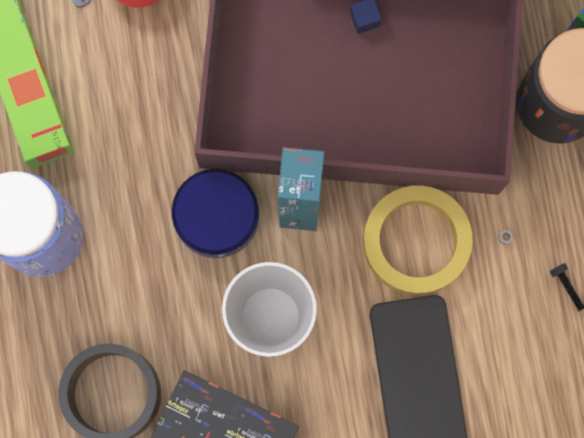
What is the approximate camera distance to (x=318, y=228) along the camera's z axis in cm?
141.6

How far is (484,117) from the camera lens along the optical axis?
1.431m

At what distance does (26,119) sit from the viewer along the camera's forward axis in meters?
1.394

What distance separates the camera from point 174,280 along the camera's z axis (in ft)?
4.622

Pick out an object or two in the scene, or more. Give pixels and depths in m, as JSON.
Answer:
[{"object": "box", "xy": [299, 188], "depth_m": 1.241}]

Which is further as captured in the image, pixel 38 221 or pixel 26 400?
pixel 26 400

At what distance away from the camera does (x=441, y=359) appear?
138.8 cm

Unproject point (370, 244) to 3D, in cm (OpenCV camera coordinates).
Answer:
(7.6, 2.4, 139.0)

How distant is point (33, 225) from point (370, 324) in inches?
13.73

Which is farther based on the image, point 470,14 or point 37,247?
point 470,14

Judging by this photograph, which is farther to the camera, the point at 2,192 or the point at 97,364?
the point at 97,364

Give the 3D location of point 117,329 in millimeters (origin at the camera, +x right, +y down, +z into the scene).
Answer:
(-172, 109, 1401)

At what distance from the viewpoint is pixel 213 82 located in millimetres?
1436

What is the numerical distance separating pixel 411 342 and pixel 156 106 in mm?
347

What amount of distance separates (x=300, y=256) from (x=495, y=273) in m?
0.193

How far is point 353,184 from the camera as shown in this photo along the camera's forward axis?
1423 mm

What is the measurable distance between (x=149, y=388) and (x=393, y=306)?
0.251 meters

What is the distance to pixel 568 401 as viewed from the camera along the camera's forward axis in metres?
1.390
